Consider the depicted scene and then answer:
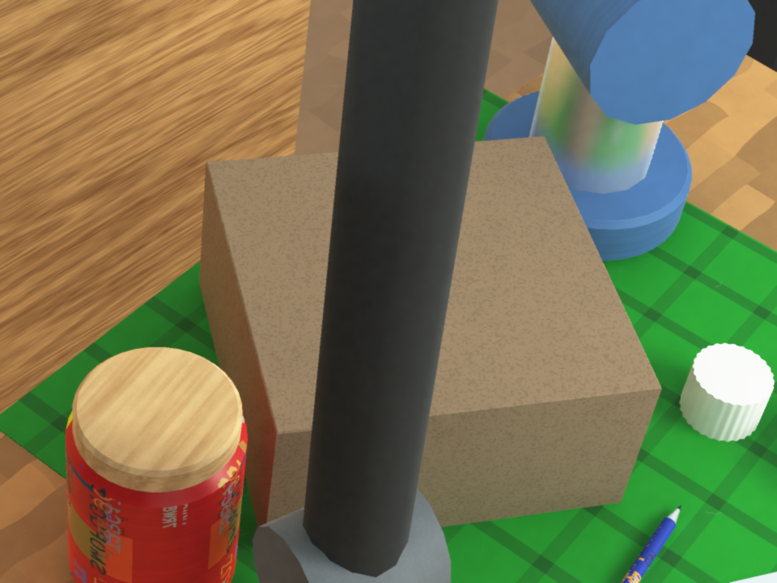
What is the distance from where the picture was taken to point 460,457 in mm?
843

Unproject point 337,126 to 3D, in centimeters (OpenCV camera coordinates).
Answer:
(-6.3, -20.3, 207.3)

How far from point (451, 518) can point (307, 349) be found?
4.97 inches

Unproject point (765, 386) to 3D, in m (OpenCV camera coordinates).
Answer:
(0.211, 0.053, 0.941)

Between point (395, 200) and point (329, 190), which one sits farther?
point (329, 190)

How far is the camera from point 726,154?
1132mm

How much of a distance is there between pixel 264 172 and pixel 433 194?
36.2 centimetres

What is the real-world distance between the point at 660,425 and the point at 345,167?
43.2cm

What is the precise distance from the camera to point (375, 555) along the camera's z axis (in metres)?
0.70

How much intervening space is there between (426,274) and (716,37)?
410 mm

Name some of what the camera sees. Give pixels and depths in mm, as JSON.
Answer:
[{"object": "box", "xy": [508, 348], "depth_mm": 848}, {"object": "cap", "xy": [726, 392], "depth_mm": 934}]

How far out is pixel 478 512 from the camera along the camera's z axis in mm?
883

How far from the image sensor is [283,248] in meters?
0.88

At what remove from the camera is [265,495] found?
839 mm

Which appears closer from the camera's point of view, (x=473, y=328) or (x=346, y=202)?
(x=346, y=202)

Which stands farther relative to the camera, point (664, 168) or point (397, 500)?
point (664, 168)

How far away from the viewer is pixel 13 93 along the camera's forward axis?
128.2 cm

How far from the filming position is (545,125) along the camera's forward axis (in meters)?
1.02
